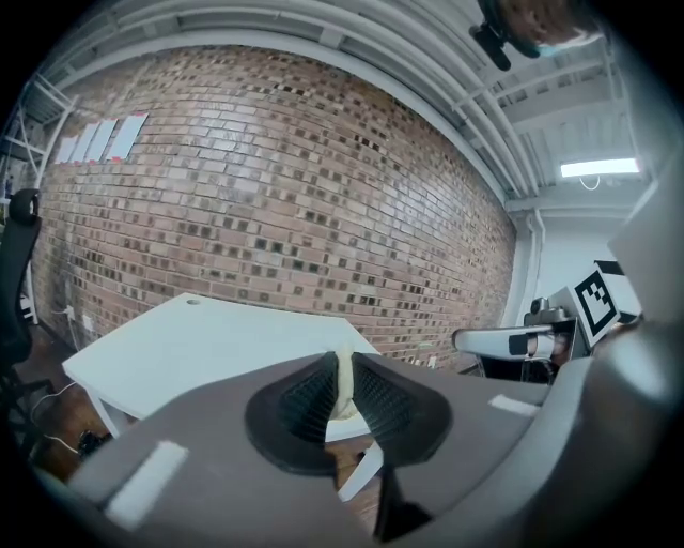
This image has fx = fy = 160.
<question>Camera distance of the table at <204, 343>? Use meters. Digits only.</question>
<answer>0.338</answer>
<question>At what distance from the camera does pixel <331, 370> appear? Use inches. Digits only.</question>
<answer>3.9</answer>
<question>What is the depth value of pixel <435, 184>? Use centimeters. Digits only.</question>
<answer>103.2</answer>
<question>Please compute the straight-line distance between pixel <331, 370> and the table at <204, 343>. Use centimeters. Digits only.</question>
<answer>45.2</answer>
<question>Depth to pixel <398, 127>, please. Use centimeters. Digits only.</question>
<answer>86.6</answer>
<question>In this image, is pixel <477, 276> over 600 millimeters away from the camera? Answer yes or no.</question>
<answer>Yes.</answer>
